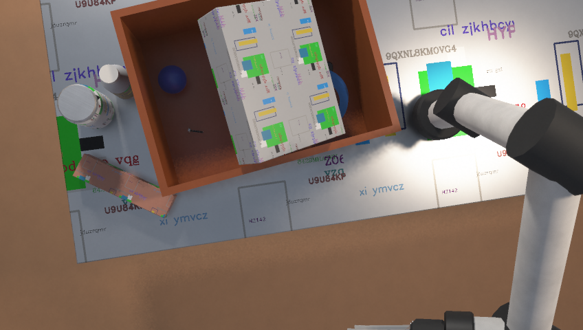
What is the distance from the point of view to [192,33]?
99.7 cm

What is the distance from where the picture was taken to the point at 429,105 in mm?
1011

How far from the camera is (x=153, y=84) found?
0.989 m

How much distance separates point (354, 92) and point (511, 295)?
1.586 feet

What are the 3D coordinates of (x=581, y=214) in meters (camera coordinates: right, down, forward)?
(0.999, 0.170, 1.817)

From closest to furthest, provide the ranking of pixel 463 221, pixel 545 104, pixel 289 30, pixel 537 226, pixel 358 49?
pixel 545 104 < pixel 537 226 < pixel 289 30 < pixel 358 49 < pixel 463 221

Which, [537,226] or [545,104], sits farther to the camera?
[537,226]

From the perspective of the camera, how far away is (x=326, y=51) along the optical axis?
102.4 cm

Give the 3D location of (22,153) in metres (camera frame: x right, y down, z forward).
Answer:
(-0.831, -0.035, 1.627)

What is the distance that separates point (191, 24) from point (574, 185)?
27.15 inches

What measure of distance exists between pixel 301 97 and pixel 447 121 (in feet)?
0.879

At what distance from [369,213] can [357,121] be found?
182 mm

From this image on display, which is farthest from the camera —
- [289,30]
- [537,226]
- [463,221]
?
[463,221]

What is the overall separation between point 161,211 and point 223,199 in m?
0.118

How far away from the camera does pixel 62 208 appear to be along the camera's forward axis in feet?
5.372

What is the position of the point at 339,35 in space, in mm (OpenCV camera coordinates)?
(93, -252, 1026)

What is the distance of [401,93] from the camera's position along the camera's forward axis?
1.041 m

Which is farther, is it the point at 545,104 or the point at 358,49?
the point at 358,49

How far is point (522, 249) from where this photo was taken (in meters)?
0.643

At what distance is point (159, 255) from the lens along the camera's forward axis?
65.63 inches

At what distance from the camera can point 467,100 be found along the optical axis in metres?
0.836

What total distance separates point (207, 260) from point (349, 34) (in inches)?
38.38

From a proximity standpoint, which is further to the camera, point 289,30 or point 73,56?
point 73,56
